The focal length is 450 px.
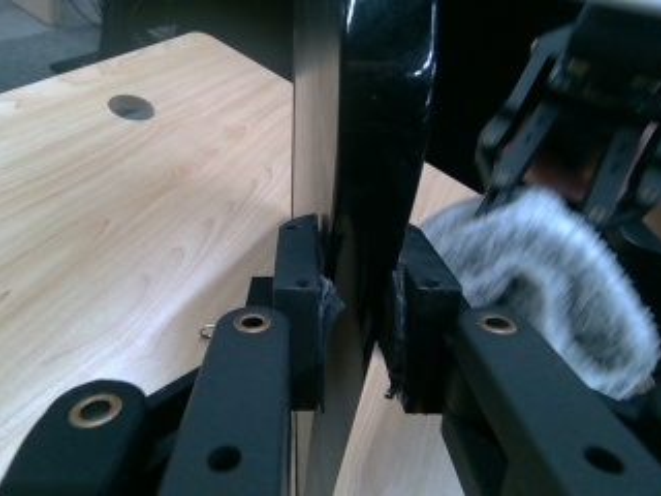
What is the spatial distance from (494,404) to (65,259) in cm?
34.6

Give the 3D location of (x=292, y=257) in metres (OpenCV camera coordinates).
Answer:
(-0.008, 0.002, 0.090)

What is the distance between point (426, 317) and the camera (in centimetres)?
8.2

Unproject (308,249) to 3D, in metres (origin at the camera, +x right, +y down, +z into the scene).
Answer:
(-0.005, 0.000, 0.094)

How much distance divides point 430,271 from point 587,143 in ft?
0.573

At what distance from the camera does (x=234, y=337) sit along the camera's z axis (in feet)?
0.229

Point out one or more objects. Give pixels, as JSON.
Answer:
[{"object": "cloth", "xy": [556, 280]}]

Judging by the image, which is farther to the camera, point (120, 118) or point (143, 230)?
point (120, 118)

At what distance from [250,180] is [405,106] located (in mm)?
419

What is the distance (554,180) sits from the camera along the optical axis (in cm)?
24.0

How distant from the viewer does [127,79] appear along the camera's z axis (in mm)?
513

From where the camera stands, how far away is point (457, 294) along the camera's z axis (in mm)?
81

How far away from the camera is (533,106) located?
0.219 m

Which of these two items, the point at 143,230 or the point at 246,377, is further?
the point at 143,230

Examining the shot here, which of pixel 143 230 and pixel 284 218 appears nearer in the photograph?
pixel 143 230

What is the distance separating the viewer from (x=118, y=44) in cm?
148.7

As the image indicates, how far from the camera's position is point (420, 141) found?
7.5 cm

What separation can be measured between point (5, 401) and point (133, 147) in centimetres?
27.0
